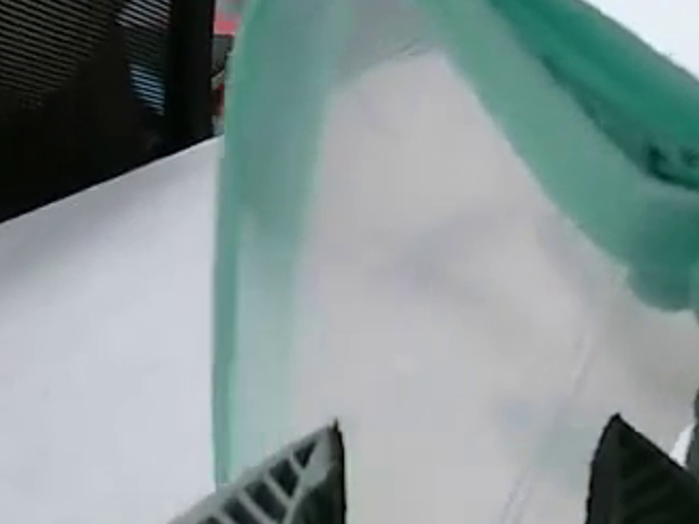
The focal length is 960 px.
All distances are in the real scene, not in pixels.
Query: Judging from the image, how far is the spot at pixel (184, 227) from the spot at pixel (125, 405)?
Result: 5 inches
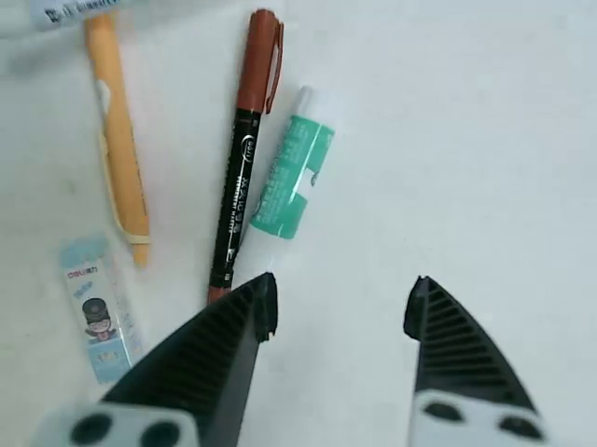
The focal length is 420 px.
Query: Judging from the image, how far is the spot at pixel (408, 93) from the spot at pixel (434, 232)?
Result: 3 inches
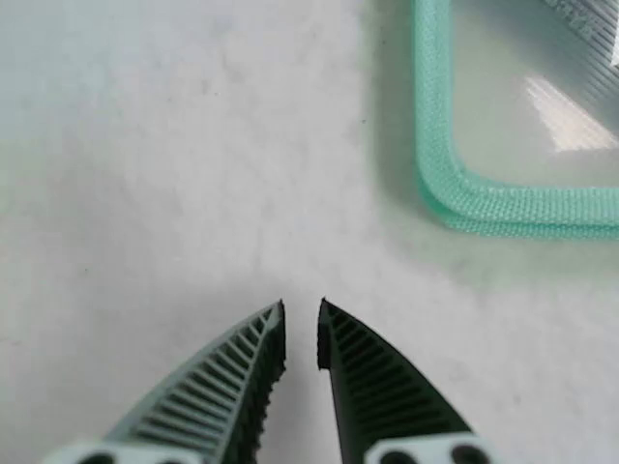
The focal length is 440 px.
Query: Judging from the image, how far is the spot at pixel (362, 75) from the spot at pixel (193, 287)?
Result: 5 inches
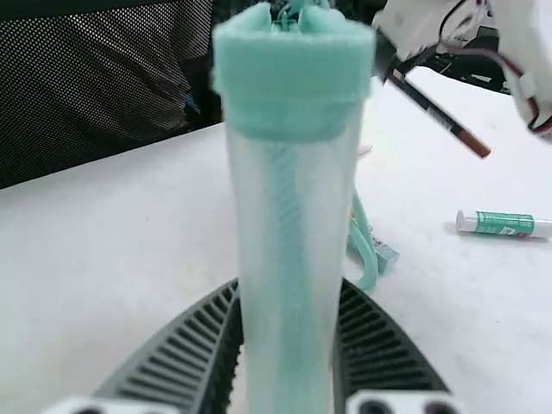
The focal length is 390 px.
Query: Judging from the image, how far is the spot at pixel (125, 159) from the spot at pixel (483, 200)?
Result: 16 inches
